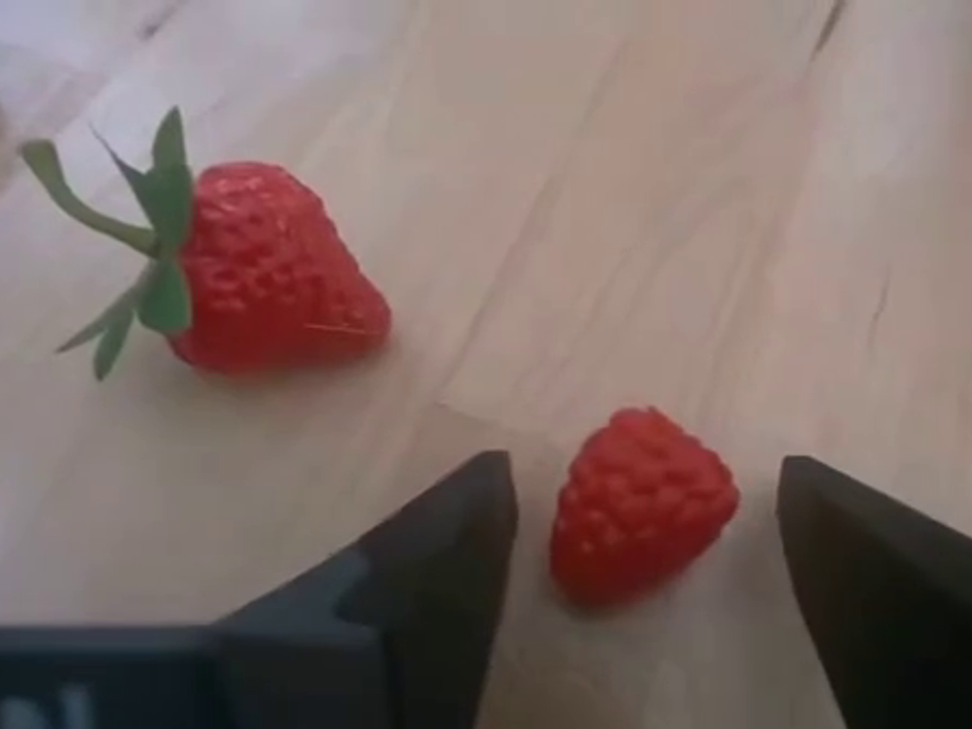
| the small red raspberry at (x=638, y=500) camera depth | 96 mm |
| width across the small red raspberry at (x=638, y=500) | 29 mm |
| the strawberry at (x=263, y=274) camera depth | 104 mm |
